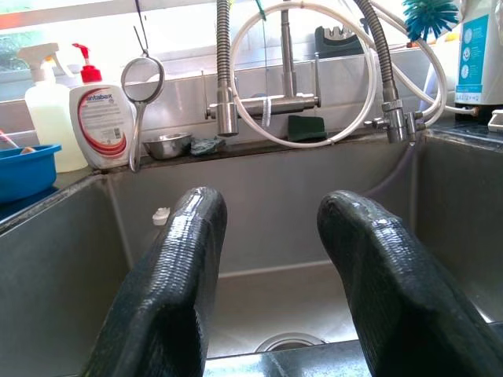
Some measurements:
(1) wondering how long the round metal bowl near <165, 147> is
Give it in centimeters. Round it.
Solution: Around 7cm
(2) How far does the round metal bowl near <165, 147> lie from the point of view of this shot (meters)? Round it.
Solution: Around 0.50m
